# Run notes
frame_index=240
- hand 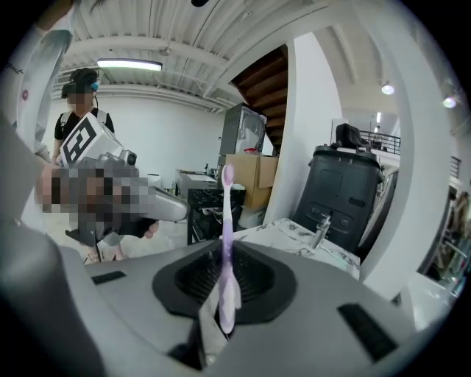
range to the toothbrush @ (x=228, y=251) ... 0.3 feet
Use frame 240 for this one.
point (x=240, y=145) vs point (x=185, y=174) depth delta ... 1.3 feet
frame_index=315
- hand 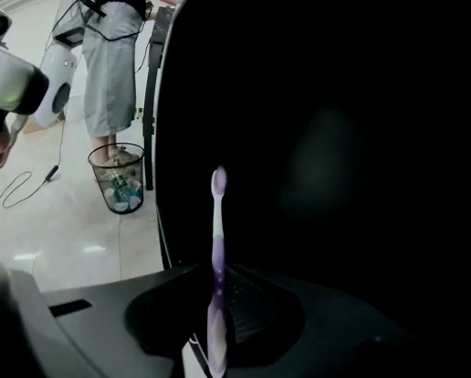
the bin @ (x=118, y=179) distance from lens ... 1.4 feet
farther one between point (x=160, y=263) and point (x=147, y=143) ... point (x=147, y=143)
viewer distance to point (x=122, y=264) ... 1.2 feet
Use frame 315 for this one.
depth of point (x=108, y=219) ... 1.6 feet
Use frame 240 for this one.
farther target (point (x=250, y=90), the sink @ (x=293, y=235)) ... point (x=250, y=90)
